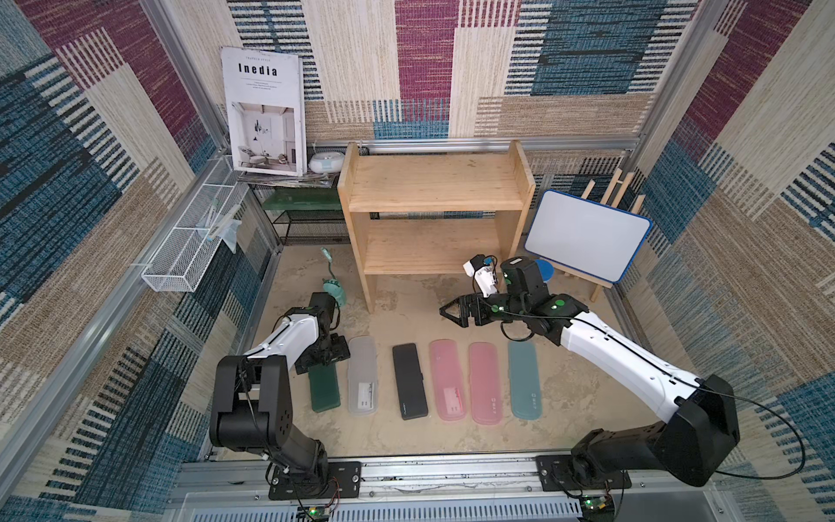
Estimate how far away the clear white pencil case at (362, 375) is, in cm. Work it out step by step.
Edge pixels: (362, 336), (362, 414)
True size ≈ 22.1 cm
Apparent size = 414 - 336 = 78 px
Focal length ≈ 330 px
Distance from the camera = focal length * true size / apparent size = 330 * 22.1 / 78 = 93.5 cm
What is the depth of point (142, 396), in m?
0.67
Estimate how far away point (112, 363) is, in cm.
60.9
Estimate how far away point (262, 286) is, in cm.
116.9
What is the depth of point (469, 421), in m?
0.83
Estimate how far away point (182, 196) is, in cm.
79.0
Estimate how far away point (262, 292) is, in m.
1.16
